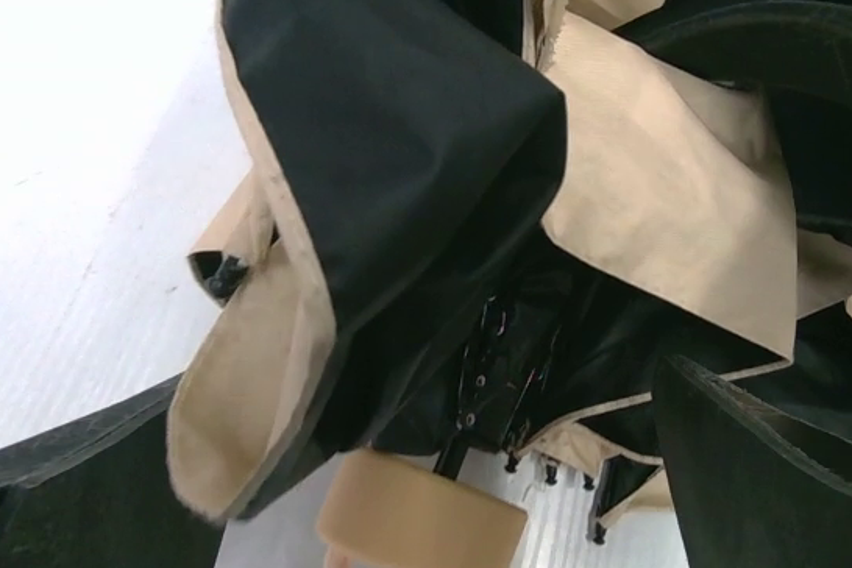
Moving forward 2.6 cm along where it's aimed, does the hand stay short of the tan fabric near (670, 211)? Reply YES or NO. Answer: NO
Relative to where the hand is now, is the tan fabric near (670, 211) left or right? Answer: right
